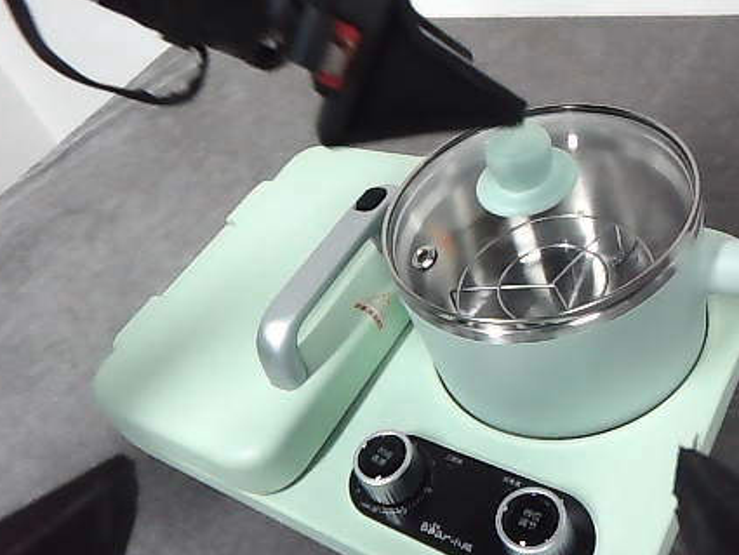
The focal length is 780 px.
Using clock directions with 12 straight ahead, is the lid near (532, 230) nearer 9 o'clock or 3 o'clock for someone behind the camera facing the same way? 3 o'clock
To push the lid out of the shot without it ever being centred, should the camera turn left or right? left
